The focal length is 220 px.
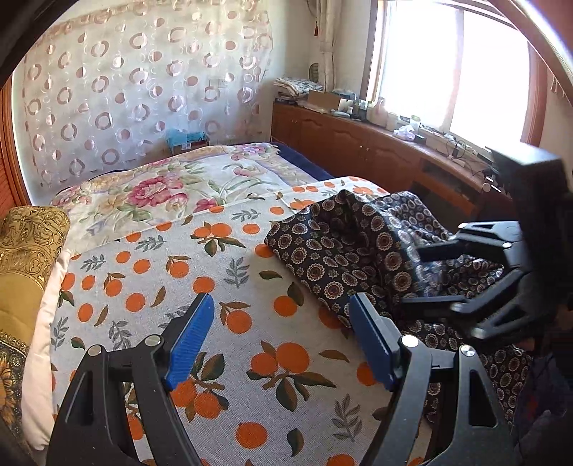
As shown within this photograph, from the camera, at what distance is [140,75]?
1031 millimetres

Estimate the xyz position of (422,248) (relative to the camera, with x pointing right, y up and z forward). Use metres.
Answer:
(0.154, -0.008, 0.206)

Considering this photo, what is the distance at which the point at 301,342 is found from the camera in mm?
156

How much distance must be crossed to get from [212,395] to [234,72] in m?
2.015

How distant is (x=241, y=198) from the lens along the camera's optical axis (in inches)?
31.17

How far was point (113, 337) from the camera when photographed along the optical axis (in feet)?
0.433

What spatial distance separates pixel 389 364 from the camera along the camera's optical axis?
0.062m

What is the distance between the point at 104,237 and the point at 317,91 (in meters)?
1.742

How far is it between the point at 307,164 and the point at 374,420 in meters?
1.170

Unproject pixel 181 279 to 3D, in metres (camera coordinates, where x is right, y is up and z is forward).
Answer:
(-0.092, -0.035, 0.189)

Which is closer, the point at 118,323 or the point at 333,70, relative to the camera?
the point at 118,323

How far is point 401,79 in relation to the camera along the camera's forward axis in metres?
1.164

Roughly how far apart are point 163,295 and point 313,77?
2.253m

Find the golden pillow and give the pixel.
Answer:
(25,251)

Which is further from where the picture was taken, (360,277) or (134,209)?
(134,209)

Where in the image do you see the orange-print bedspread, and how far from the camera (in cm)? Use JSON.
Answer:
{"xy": [222, 258], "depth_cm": 21.3}

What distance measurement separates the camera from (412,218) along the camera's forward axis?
0.285m

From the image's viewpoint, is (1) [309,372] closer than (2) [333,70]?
Yes

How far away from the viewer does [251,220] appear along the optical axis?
0.264 metres
